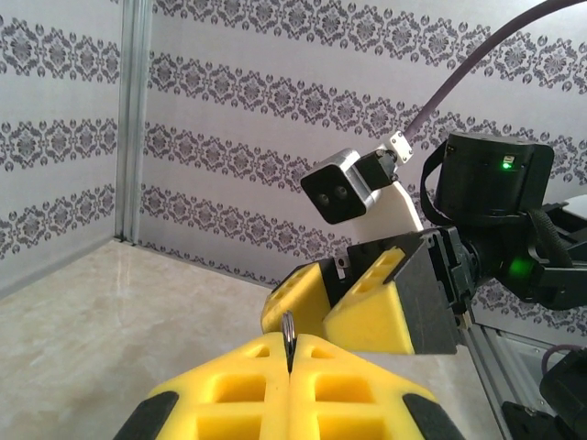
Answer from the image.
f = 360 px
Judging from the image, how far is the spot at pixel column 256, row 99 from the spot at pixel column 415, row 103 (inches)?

11

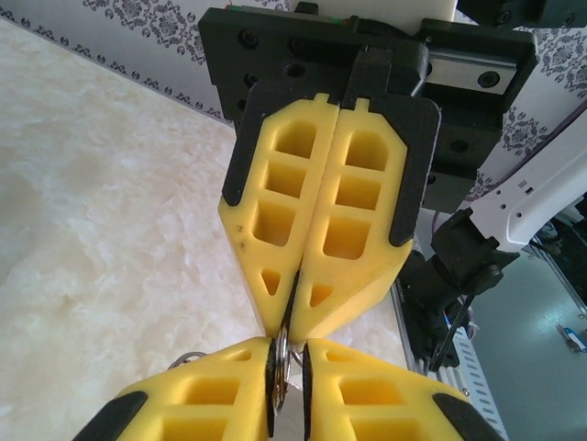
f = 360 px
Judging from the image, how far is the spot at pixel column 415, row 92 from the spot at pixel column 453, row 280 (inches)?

16

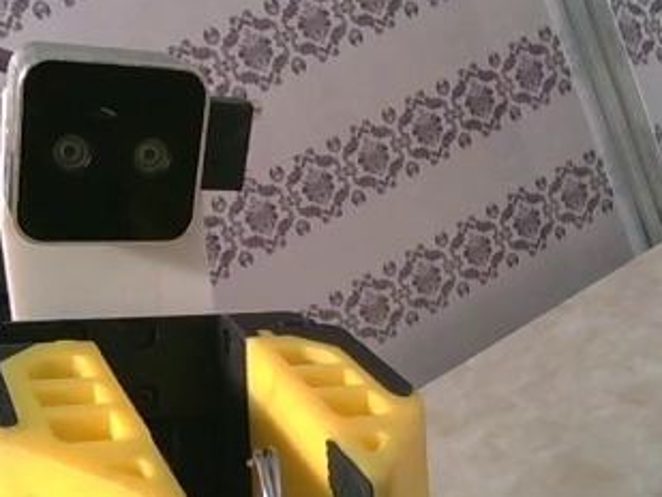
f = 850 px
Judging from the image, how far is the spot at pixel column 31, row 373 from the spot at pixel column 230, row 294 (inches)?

24

